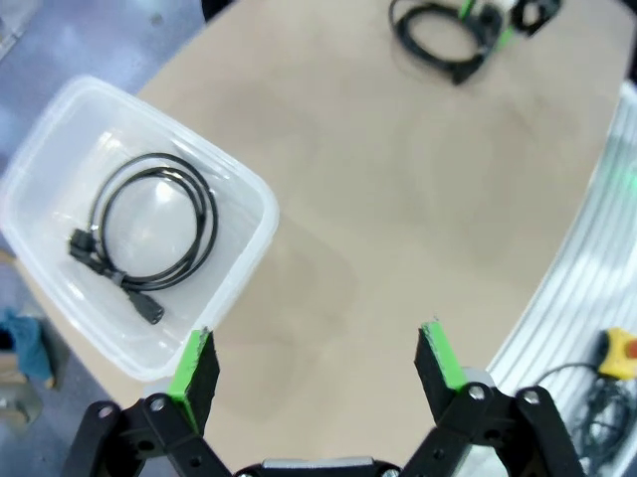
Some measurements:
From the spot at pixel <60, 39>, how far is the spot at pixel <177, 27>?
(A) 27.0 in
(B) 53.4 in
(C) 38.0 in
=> (C) 38.0 in
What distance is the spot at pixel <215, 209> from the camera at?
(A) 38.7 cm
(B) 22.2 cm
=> (A) 38.7 cm
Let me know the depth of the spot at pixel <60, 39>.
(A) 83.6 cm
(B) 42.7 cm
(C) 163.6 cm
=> (C) 163.6 cm
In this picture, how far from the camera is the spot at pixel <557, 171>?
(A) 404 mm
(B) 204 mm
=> (A) 404 mm
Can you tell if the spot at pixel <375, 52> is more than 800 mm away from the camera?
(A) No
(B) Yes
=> (A) No
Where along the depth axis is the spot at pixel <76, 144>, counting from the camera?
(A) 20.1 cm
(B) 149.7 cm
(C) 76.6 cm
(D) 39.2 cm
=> (D) 39.2 cm
